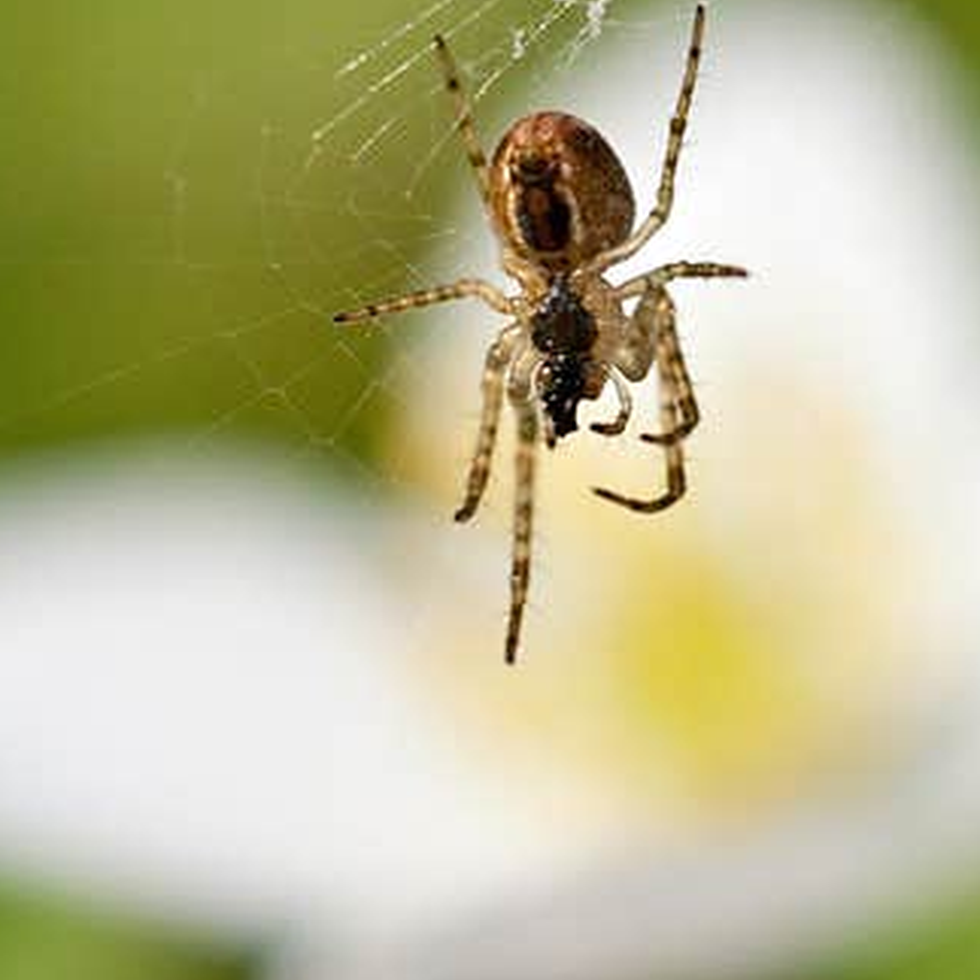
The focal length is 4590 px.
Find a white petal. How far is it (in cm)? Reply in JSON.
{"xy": [125, 699], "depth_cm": 8.0}
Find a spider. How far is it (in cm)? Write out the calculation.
Pixel: (568, 304)
Edges: (508, 662), (696, 7)
Span in pixels = √((696 - 508)² + (662 - 7)²) = 681 px
Real span ≈ 1.2 cm
Depth = focal length × real span / span in pixels = 4590 × 1.2 / 681 = 8.1 cm
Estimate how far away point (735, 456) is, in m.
0.084
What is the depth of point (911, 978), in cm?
7.7
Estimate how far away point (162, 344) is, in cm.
8.9
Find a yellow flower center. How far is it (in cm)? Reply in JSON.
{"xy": [678, 602], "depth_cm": 8.2}
